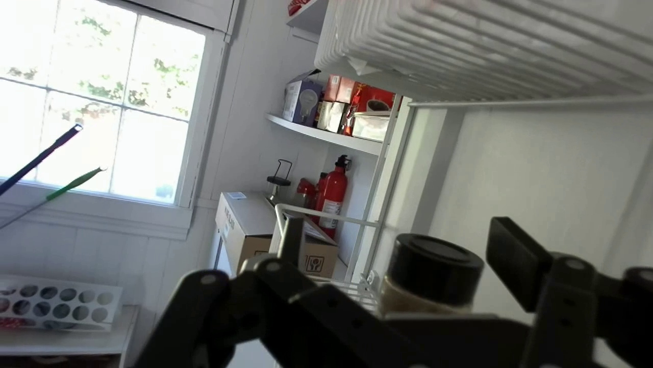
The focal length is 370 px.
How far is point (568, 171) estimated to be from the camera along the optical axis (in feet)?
0.636

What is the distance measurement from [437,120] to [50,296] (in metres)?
1.406

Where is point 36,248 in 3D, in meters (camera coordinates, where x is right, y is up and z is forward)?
(-1.005, -0.211, 1.287)

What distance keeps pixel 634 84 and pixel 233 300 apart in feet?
0.550

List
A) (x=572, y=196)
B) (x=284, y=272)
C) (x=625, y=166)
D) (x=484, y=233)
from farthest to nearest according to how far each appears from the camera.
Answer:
(x=484, y=233) → (x=572, y=196) → (x=625, y=166) → (x=284, y=272)

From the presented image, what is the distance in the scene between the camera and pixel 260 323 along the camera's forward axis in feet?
0.384

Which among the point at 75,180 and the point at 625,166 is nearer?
the point at 625,166

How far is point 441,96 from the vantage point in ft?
0.937

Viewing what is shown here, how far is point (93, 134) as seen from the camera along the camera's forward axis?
1.261 meters

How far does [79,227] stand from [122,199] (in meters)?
0.174

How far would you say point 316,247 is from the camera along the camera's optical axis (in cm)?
97.2

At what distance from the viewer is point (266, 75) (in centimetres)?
135.7

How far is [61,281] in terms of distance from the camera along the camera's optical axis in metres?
1.242

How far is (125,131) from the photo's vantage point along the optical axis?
1288mm

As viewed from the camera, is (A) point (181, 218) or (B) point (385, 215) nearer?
(B) point (385, 215)

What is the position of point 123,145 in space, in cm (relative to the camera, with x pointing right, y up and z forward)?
(-71.1, 14.1, 129.6)

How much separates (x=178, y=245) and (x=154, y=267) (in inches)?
4.76

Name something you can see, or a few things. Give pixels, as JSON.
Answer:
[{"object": "wire basket", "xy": [485, 51]}, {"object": "black cap", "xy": [433, 263]}]
